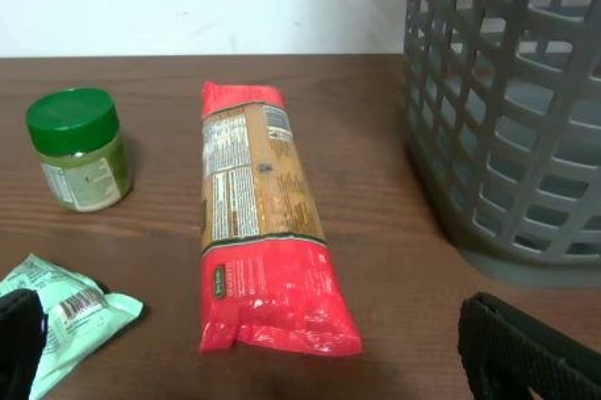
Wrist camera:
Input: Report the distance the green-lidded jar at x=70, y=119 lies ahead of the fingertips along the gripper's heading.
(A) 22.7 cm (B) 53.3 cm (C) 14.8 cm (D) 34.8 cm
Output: A
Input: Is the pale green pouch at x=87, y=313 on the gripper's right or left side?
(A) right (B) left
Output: B
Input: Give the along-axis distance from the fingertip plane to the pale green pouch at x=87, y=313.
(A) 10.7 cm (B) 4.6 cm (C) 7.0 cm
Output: A
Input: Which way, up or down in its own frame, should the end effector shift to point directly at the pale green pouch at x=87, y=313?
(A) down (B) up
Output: A
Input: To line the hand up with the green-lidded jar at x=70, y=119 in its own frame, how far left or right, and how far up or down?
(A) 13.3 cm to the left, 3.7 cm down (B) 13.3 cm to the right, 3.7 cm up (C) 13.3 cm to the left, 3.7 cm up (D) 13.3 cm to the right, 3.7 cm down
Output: A
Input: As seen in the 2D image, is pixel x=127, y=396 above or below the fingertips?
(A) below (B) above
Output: A
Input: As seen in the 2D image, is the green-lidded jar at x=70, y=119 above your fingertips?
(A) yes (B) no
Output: A
